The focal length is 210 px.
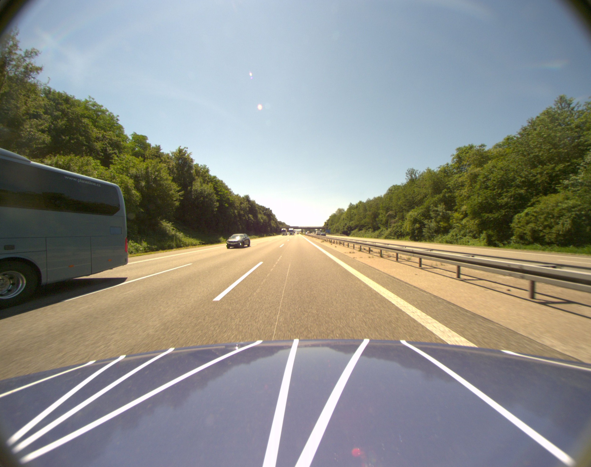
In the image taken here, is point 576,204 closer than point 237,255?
No

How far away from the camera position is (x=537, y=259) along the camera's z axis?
44.1 ft

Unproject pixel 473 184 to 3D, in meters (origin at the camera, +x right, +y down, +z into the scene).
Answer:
(29.72, -8.64, 34.93)

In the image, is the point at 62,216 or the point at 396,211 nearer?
the point at 62,216

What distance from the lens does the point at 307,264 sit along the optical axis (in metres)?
10.5

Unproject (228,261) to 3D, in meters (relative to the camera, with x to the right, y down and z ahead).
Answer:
(-4.12, 1.55, 12.48)

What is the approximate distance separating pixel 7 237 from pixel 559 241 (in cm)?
3596

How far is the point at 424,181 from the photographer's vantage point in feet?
159

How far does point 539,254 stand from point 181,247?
35.4 meters

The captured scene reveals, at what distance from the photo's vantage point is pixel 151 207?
25484mm

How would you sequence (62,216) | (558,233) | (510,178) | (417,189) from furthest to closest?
(417,189)
(510,178)
(558,233)
(62,216)

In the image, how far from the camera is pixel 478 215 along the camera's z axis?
1222 inches

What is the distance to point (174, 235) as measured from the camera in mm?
28016

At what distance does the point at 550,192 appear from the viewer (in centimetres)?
2431

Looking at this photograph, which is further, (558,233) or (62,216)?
(558,233)

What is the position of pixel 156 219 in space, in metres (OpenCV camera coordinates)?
(-18.07, -2.10, 26.77)

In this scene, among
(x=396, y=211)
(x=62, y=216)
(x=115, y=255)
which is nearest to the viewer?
(x=62, y=216)

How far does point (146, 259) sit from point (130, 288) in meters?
9.34

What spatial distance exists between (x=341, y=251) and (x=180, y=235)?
23848 mm

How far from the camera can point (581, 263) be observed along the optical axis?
12.0 meters

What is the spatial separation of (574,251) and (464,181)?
21.6 m

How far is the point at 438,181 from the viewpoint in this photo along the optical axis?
43294 mm

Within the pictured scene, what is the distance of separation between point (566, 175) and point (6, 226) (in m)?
40.5
